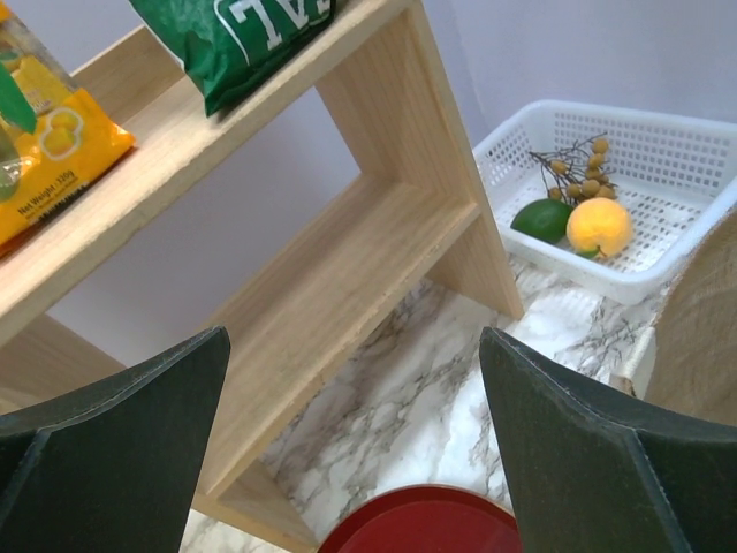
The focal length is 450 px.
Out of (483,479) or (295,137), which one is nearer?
(483,479)

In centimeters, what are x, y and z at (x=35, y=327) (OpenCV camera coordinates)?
(-28.2, 3.8, 37.3)

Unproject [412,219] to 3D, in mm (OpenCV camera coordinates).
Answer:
(45, -68, 493)

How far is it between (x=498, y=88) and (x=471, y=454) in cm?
61.2

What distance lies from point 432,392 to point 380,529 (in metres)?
0.17

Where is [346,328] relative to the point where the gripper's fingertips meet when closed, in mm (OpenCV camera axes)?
(-18, 26, 281)

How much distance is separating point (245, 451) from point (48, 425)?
0.34m

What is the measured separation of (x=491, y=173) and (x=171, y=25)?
559 millimetres

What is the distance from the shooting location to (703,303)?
0.33m

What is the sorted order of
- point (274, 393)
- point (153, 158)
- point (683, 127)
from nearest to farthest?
1. point (153, 158)
2. point (274, 393)
3. point (683, 127)

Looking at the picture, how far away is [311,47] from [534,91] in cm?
54.7

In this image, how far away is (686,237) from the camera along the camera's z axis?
46.5cm

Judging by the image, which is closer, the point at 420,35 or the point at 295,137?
the point at 420,35

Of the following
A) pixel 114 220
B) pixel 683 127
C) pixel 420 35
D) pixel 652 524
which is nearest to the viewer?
pixel 652 524

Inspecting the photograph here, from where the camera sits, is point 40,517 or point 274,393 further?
point 274,393

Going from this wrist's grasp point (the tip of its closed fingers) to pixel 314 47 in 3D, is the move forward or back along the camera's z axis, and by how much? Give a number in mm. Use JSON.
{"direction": "forward", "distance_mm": 166}

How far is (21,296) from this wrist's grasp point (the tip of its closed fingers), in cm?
21.4

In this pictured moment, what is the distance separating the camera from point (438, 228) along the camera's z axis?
465mm

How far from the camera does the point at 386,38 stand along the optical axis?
0.37 meters

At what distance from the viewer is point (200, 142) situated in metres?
0.29

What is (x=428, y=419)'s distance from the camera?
57.2 cm

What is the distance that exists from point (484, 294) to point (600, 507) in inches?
22.13

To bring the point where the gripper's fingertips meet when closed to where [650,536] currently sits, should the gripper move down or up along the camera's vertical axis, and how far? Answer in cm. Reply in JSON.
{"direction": "down", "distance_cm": 1.8}

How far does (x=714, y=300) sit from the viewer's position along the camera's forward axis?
12.90 inches

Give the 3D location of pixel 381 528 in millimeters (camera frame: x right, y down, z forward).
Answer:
(11, 278, 506)

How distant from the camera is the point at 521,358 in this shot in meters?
0.11

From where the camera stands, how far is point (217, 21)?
0.909 feet
